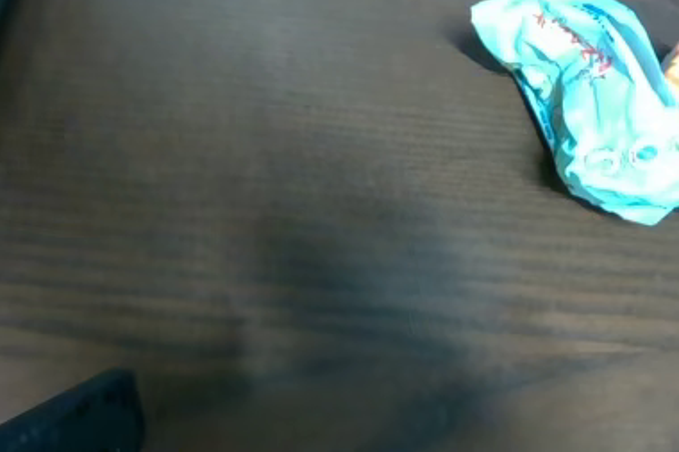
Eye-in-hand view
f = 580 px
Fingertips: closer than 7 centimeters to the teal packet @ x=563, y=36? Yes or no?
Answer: No.
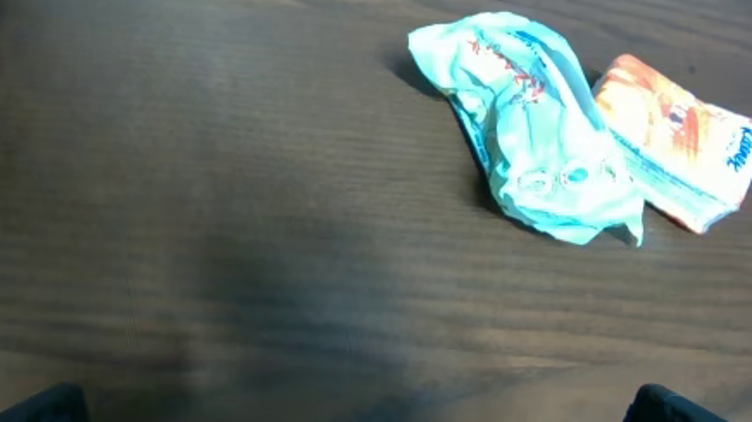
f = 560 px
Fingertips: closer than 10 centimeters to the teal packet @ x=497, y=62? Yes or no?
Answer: No.
